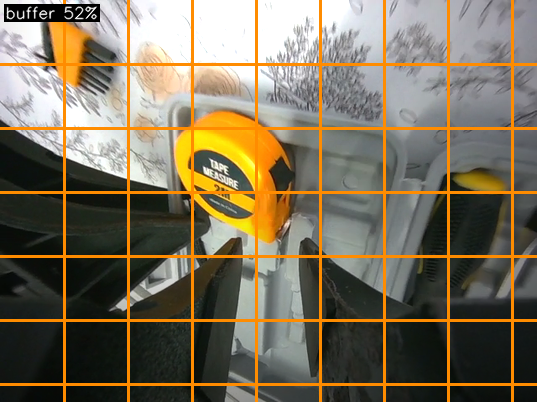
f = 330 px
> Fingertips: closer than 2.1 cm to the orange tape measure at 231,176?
no
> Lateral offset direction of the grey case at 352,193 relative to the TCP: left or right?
right
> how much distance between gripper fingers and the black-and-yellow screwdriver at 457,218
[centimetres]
7.7 cm
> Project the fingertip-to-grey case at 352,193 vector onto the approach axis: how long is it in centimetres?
2.2 cm
